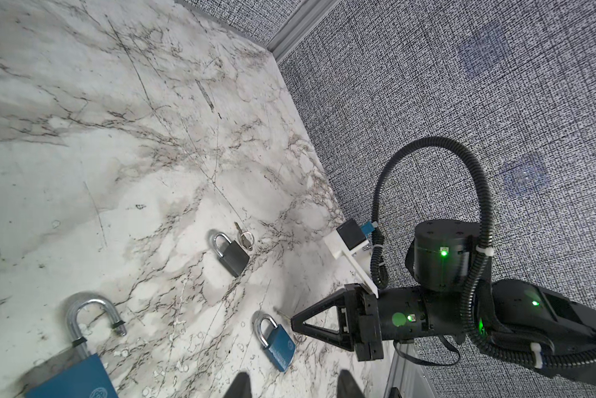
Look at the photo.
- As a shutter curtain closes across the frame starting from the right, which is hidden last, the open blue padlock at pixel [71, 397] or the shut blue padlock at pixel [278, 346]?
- The open blue padlock
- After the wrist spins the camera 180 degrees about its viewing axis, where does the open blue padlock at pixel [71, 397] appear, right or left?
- Right
